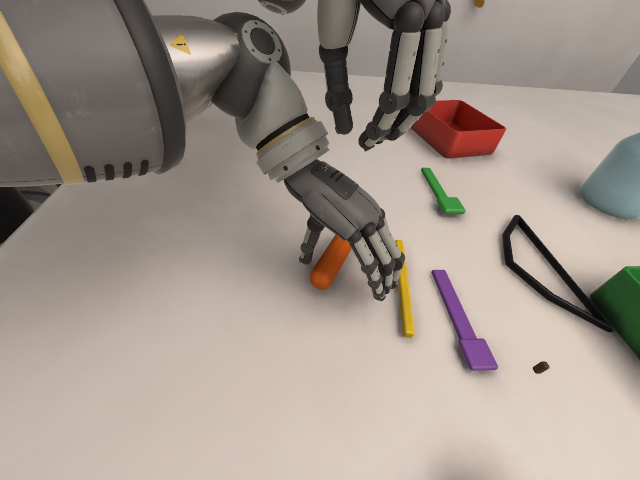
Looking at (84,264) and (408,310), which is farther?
(84,264)

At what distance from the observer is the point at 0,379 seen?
0.774 feet

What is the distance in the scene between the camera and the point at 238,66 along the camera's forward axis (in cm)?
20.1

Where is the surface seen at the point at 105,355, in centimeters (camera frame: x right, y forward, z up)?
(-18.9, 25.5, -10.2)

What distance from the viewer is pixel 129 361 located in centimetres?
25.3

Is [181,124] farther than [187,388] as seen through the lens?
No

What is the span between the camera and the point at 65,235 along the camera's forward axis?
34.9 centimetres

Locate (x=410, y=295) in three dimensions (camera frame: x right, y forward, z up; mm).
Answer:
(102, 327, -62)

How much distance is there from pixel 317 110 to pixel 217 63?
53.4cm

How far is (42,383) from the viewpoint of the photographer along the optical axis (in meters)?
0.24

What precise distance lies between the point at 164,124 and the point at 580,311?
42.8 centimetres

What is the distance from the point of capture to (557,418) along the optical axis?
24.8 centimetres

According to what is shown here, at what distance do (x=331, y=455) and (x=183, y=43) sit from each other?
0.973 feet

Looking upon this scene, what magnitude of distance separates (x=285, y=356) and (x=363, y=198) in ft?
0.52

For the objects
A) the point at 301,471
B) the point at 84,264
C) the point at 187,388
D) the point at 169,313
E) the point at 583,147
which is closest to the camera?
the point at 301,471

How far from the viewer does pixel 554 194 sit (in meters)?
0.50

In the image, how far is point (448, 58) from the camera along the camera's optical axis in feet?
3.79

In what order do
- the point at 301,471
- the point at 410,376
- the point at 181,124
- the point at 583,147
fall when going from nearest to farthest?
the point at 181,124 < the point at 301,471 < the point at 410,376 < the point at 583,147

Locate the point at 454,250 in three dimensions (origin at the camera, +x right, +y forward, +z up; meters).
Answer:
(0.178, 0.384, -0.014)

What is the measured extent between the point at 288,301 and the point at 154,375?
0.13 m

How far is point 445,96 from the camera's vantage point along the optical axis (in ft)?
2.71

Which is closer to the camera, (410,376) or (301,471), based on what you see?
(301,471)

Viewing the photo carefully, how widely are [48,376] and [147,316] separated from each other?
3.17 inches
